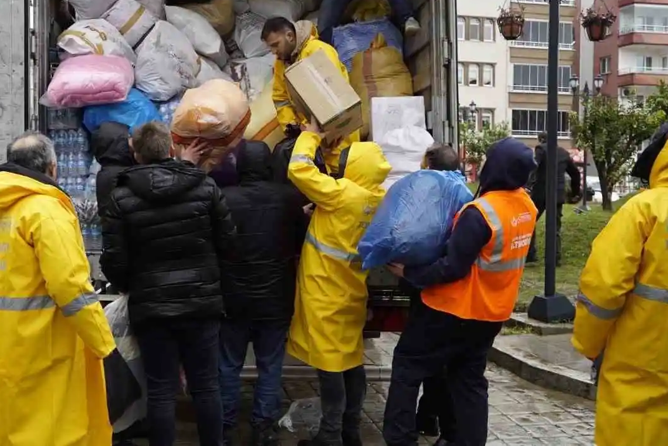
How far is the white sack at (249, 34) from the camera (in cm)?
602.0
